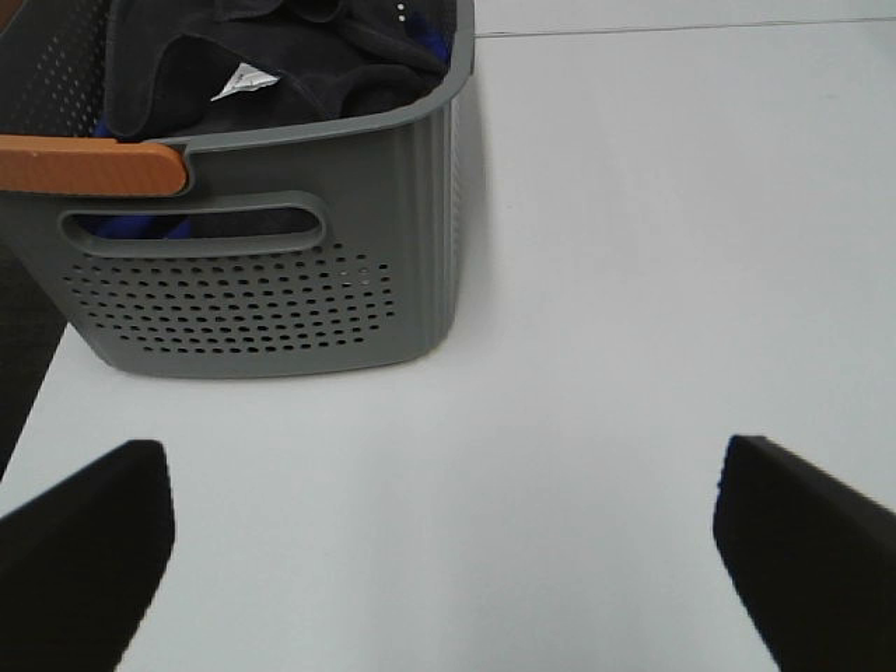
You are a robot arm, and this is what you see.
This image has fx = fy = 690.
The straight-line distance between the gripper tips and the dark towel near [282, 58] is 42 cm.
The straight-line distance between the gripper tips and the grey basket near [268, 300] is 27 cm.
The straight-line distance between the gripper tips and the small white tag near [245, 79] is 36 cm.
